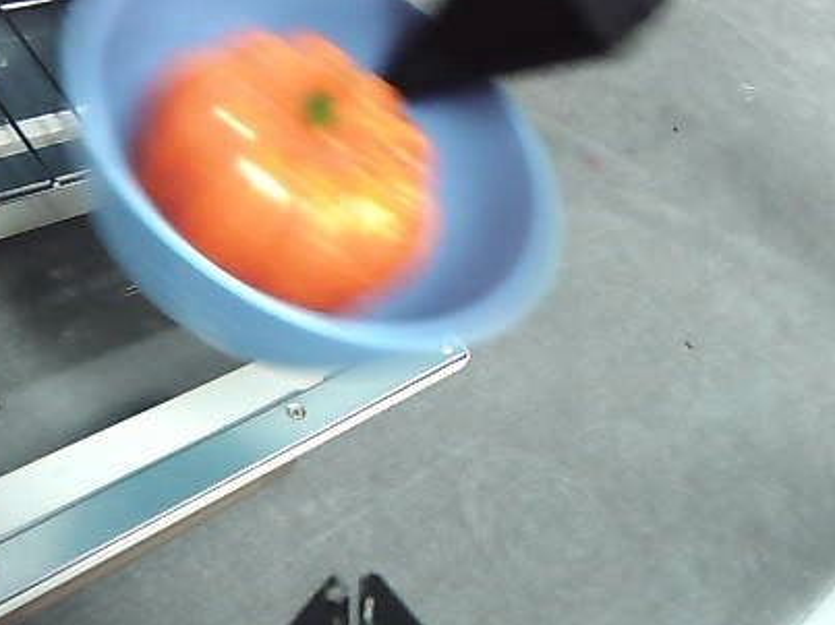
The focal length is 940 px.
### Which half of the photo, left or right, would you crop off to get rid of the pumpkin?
left

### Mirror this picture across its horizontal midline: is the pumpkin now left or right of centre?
left

